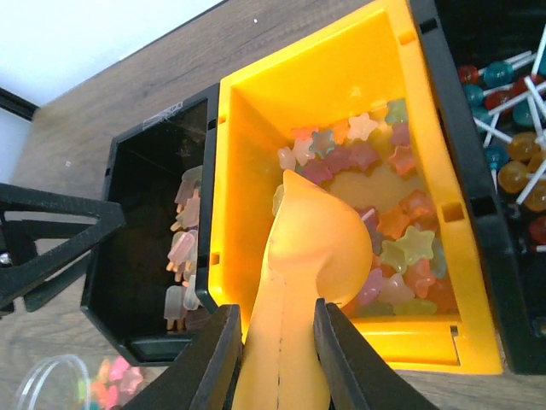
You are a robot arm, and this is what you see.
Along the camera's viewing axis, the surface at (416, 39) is 149 millimeters out.
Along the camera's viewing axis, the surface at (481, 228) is 116 millimeters out.
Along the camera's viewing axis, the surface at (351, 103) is 222 millimeters out.
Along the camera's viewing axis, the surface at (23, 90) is 660 millimeters out.
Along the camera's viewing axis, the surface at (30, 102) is 697 millimeters out.
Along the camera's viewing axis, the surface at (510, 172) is 174 millimeters out.
